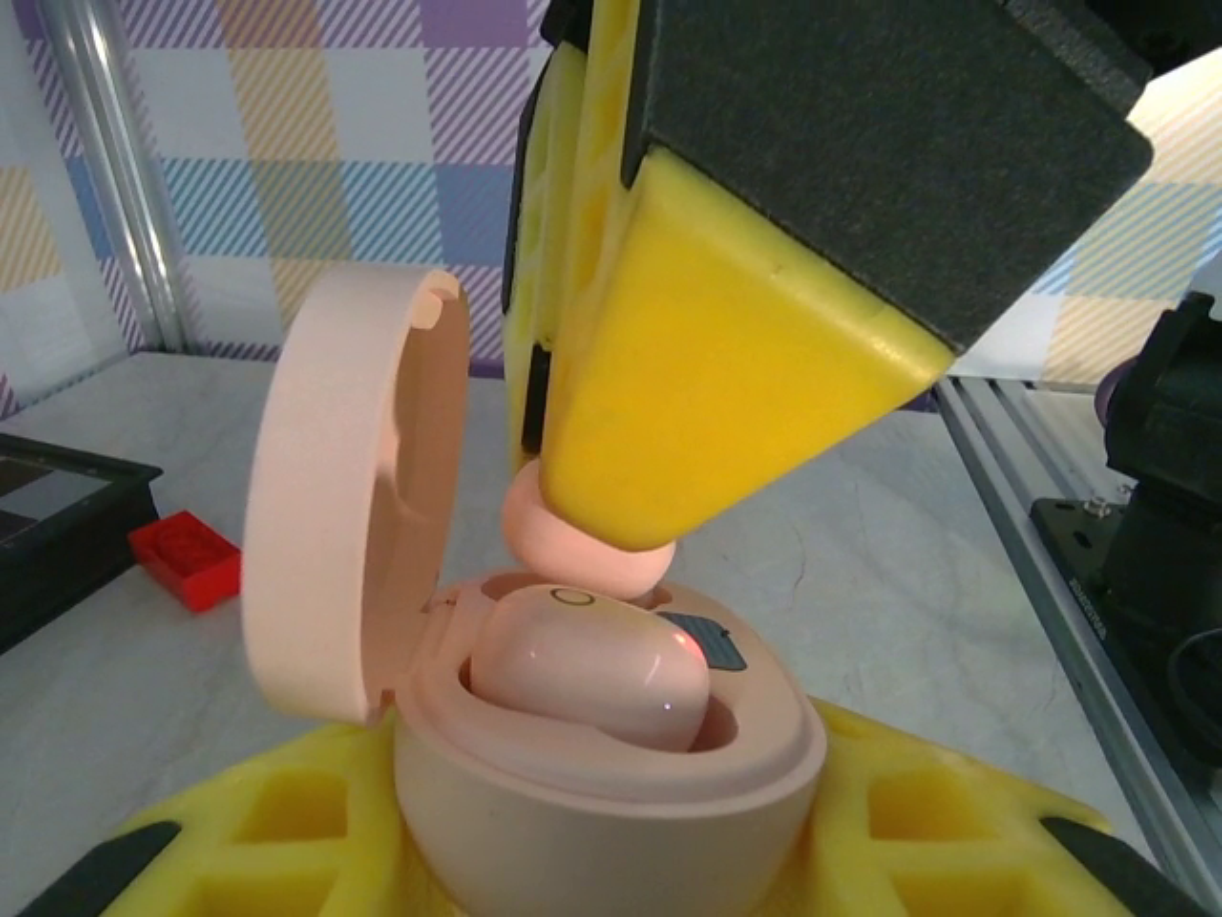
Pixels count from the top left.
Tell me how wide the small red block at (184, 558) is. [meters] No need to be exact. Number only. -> 0.04
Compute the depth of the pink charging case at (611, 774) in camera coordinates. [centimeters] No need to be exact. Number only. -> 5
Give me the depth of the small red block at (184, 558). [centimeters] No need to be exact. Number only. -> 38
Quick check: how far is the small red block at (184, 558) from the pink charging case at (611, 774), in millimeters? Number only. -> 390
